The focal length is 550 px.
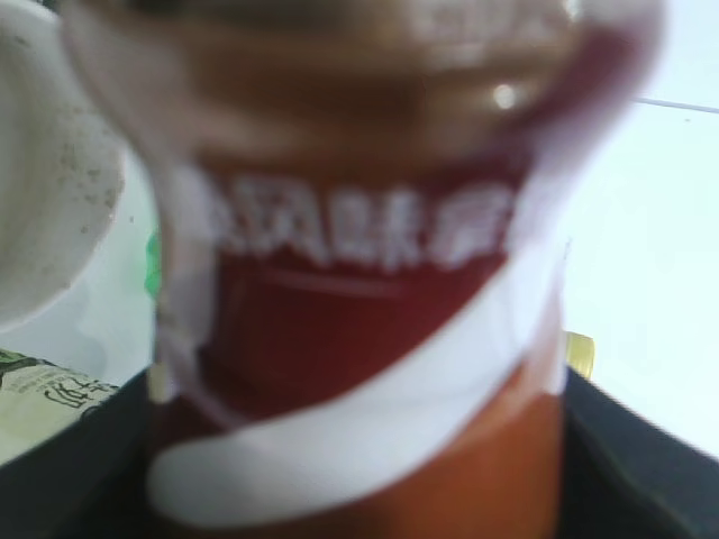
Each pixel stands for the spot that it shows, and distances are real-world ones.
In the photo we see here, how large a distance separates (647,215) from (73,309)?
1.523ft

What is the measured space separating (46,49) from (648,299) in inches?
19.66

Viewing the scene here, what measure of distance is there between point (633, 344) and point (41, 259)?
1.571ft

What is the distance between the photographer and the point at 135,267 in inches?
10.98

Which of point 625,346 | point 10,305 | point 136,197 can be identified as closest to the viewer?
point 10,305

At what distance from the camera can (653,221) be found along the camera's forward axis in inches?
19.65

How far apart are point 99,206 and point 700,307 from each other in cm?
50.0

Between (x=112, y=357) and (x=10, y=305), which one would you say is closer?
(x=10, y=305)

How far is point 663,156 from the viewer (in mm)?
503

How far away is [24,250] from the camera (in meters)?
0.144

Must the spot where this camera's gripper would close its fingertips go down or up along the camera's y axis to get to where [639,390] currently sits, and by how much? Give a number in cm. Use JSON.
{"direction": "down", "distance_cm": 9.7}

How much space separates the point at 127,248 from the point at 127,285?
0.019 metres

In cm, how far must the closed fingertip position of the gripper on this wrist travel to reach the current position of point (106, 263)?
18.4

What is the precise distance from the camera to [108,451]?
0.073 metres

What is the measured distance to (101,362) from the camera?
0.270m

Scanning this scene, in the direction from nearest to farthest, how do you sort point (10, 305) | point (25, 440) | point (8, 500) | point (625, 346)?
point (8, 500)
point (10, 305)
point (25, 440)
point (625, 346)

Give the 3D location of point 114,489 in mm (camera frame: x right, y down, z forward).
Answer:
(-29, 28, 65)

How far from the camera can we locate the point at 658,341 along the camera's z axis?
1.598 ft

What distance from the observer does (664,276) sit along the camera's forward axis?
0.494 metres

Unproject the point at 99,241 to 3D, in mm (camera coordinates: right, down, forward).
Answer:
(-71, -2, 151)

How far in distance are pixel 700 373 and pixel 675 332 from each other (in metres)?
0.038

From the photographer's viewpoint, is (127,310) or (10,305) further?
(127,310)

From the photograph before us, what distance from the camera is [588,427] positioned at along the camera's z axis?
7.8 cm

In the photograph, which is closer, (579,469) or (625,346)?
(579,469)

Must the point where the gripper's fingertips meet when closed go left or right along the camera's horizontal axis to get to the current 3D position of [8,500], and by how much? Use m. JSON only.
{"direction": "left", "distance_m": 0.038}

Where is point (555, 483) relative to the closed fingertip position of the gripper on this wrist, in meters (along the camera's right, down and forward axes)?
(0.027, 0.006, -0.046)

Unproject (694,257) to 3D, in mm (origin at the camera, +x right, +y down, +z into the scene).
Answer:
(294, 8, 492)
